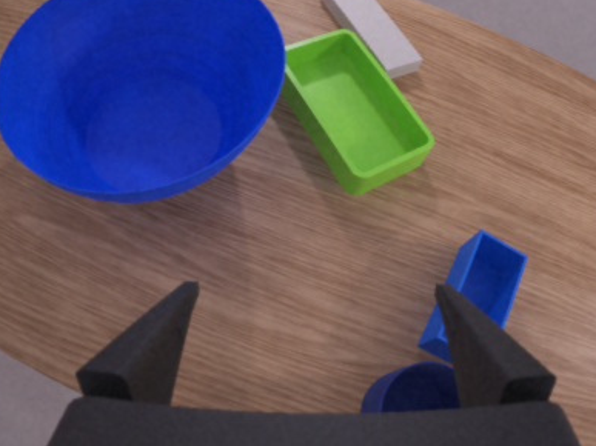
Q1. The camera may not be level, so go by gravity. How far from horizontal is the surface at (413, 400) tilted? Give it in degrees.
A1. 0

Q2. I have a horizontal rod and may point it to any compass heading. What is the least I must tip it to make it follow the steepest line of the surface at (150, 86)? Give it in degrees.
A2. 1

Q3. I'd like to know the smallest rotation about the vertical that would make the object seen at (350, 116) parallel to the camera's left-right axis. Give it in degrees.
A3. 61

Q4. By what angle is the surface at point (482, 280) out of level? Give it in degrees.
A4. 0

